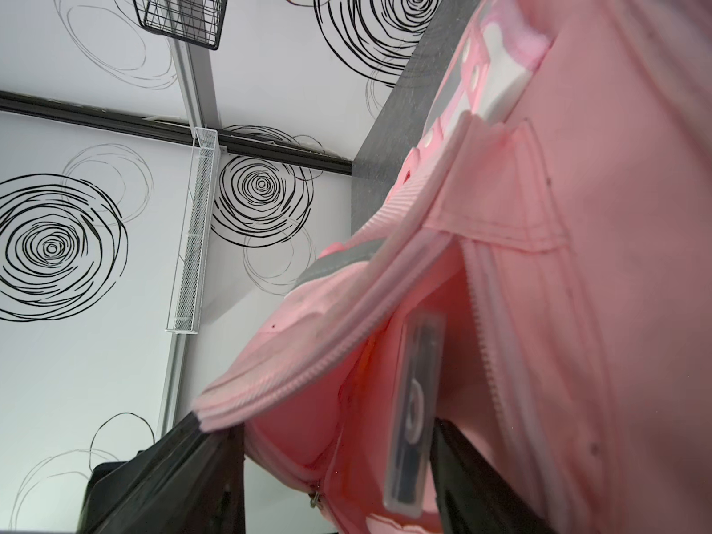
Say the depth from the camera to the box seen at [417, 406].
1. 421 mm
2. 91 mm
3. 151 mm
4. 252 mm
2. 91 mm
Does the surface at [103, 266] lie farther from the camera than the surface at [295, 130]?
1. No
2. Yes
1. No
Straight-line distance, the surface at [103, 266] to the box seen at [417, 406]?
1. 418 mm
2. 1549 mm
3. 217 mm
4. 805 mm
4. 805 mm
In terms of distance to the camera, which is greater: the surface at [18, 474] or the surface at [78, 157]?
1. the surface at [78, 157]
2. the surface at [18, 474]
1. the surface at [78, 157]
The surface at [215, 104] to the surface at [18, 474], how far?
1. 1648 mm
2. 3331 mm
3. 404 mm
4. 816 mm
4. 816 mm
